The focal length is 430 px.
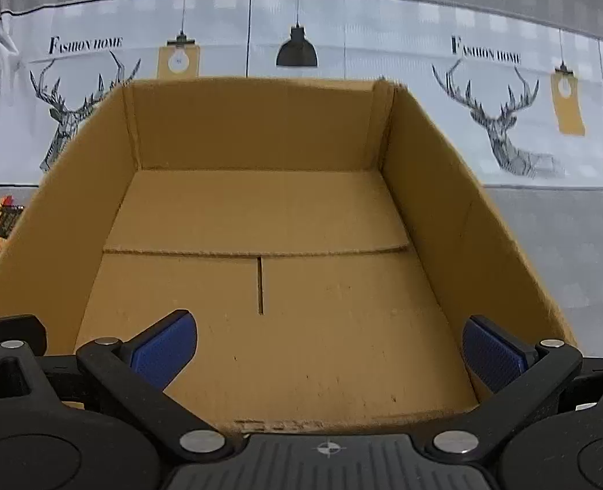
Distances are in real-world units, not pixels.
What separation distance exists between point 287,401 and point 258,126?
10.38 inches

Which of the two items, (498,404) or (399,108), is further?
(399,108)

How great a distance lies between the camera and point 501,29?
1.848ft

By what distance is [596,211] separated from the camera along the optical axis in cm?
46.7

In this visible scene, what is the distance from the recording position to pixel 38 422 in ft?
0.188

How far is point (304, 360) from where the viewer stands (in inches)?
10.73

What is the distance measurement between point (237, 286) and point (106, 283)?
0.105 m

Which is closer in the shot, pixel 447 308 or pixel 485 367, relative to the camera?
pixel 485 367

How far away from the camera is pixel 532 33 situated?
0.567 meters

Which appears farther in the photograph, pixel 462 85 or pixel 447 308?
pixel 462 85

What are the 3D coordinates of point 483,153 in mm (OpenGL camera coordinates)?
(252, 126, -550)

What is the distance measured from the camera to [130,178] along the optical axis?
1.341 ft

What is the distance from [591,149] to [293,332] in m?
0.594

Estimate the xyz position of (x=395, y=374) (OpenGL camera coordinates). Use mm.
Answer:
(59, -84, -264)

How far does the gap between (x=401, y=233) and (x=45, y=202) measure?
0.283 m

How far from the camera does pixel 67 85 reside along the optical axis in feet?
1.740

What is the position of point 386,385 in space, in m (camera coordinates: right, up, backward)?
(0.052, -0.089, -0.257)

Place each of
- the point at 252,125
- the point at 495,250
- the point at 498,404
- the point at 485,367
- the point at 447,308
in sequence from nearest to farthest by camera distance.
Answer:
the point at 498,404 < the point at 485,367 < the point at 495,250 < the point at 447,308 < the point at 252,125

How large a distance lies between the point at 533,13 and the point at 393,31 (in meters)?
0.258

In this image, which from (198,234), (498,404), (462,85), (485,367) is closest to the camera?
(498,404)

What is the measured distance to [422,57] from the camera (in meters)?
0.565

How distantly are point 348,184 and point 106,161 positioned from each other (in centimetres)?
23.5

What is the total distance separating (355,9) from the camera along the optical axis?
54.7cm
